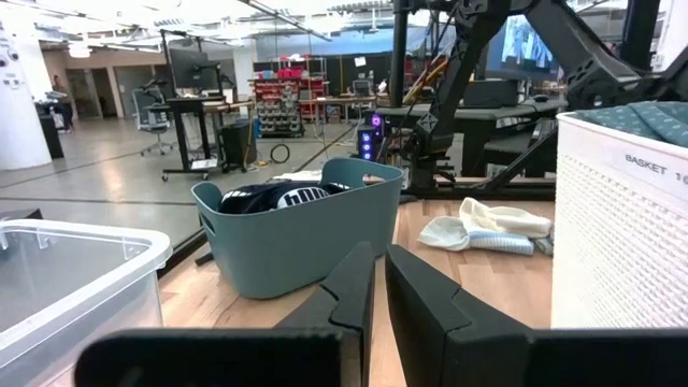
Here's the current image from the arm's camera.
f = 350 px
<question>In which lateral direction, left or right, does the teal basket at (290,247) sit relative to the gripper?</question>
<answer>left</answer>
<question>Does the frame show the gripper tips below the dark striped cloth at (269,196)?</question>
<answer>yes</answer>
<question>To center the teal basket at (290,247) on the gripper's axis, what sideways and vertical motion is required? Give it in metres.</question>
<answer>left: 0.069 metres, then down: 0.116 metres</answer>
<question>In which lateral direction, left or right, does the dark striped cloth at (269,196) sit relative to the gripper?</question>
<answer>left</answer>
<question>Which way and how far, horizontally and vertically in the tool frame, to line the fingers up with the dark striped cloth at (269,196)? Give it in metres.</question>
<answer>left: 0.108 metres, then down: 0.093 metres</answer>
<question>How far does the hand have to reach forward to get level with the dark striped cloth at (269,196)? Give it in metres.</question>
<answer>0.311 metres</answer>
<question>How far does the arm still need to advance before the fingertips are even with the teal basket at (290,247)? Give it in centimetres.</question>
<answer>22.1 centimetres</answer>
